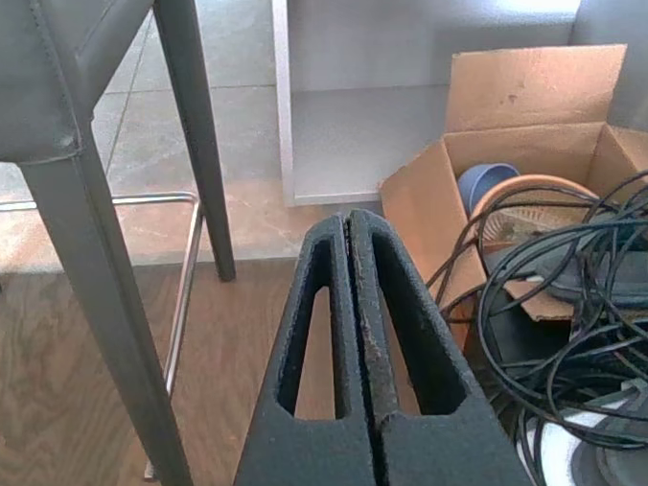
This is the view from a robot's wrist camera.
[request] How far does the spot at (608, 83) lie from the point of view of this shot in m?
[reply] roughly 0.890 meters
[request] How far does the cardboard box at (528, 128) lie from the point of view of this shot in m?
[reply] roughly 0.938 meters
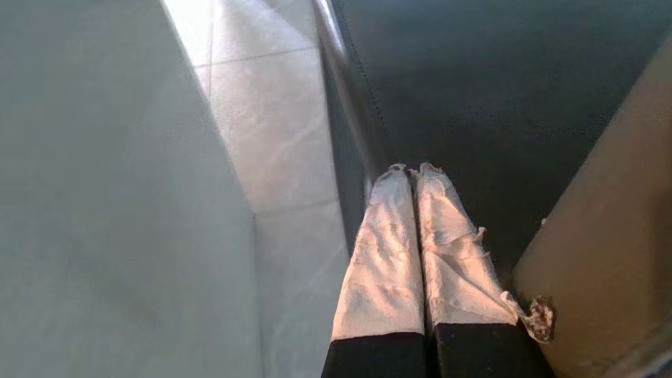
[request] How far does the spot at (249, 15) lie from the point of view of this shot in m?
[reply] roughly 1.471 meters
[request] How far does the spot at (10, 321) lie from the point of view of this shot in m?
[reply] roughly 0.225 meters
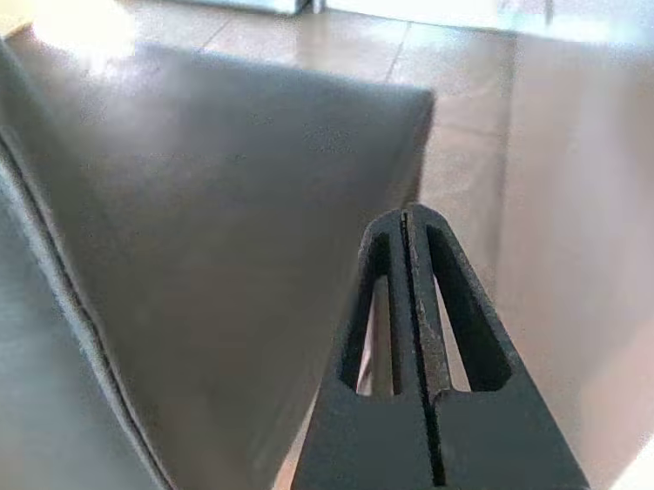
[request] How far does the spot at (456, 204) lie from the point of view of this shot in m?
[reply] roughly 1.293 meters
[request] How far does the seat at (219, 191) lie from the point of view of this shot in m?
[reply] roughly 0.379 meters
